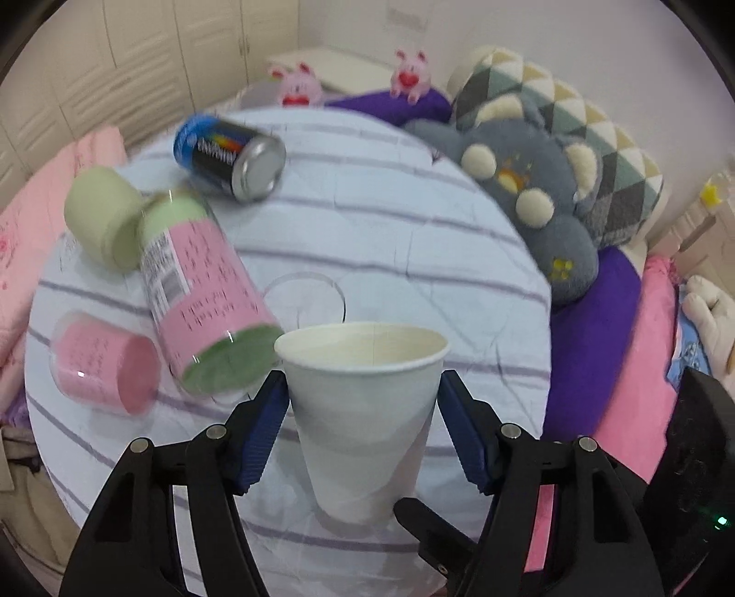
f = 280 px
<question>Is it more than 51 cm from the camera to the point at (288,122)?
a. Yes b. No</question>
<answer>b</answer>
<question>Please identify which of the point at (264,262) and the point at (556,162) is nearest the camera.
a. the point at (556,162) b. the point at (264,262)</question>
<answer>b</answer>
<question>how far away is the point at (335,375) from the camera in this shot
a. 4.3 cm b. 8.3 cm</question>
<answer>b</answer>
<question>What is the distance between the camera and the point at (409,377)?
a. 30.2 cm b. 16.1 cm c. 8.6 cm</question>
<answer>c</answer>
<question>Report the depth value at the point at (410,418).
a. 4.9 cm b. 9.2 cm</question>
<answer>b</answer>
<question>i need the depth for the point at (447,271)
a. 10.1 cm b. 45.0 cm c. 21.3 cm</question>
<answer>c</answer>
